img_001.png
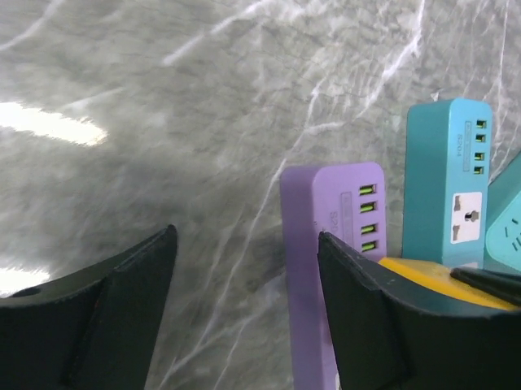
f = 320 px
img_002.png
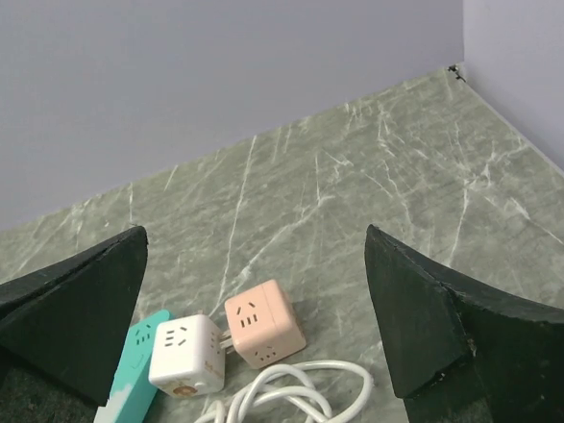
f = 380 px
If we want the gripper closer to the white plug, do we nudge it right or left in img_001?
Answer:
Right
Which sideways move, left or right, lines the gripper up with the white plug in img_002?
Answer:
Left
